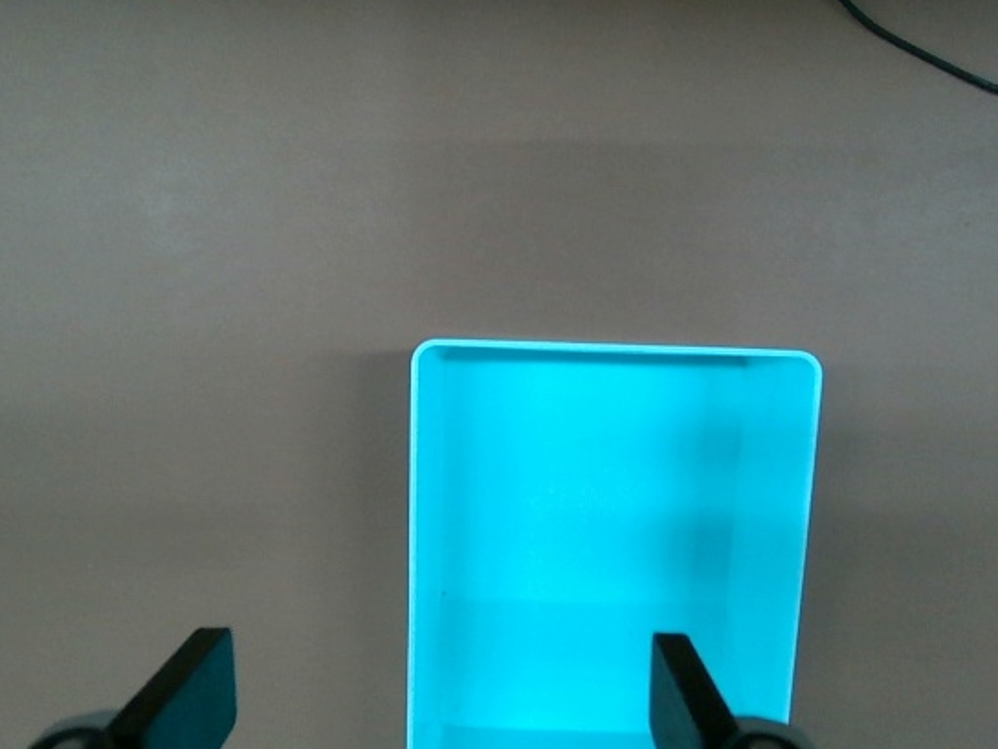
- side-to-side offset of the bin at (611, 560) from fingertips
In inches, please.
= right: 4.0
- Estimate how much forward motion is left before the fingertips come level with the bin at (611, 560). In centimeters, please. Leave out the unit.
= 35.6
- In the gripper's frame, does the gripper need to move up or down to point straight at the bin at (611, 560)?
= down
